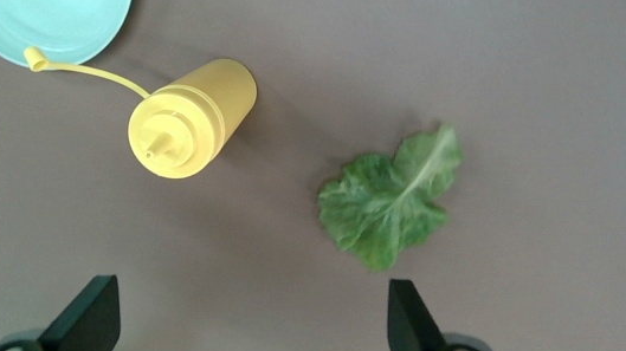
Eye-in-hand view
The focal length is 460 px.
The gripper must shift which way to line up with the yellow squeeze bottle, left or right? left
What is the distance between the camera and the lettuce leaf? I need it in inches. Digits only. 18.2
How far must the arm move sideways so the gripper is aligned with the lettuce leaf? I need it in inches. right: 4.1
